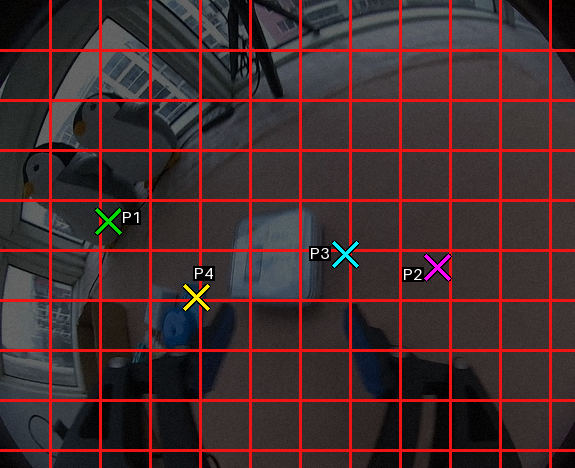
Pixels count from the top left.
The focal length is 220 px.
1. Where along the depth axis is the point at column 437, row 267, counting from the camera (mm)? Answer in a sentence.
The point at column 437, row 267 is at a depth of 127 mm.
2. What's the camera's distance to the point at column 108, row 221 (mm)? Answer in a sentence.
Relative to the camera, the point at column 108, row 221 sits at a depth of 330 mm.
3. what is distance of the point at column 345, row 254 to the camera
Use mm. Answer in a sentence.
The camera sees the point at column 345, row 254 at a depth of 161 mm.
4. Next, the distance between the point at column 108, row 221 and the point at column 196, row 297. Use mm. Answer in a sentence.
Between the point at column 108, row 221 and the point at column 196, row 297, the distance is 303 mm.
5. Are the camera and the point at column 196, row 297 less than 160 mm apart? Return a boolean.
False
